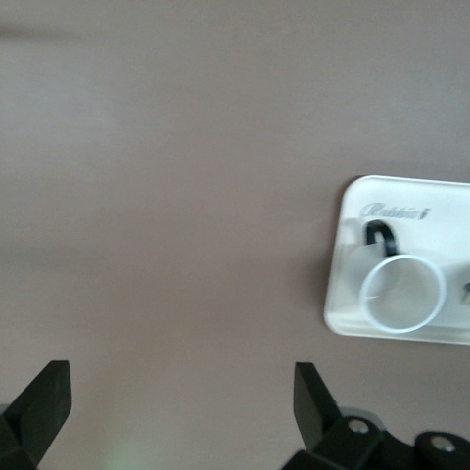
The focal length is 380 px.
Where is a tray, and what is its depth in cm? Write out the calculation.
Position in the image: (460, 224)
Opposite edges: (419, 339), (431, 181)
Span in pixels = sqrt((431 - 419)^2 + (339 - 181)^2) = 158 px
True span: about 22.1 cm
Depth = focal length * true span / span in pixels = 380 * 22.1 / 158 = 53.2 cm
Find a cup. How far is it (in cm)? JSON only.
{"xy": [399, 289], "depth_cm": 50.0}
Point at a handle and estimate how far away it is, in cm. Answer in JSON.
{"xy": [377, 225], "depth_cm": 45.3}
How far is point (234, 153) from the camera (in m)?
0.483
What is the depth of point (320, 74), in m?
0.460
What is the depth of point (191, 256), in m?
0.514
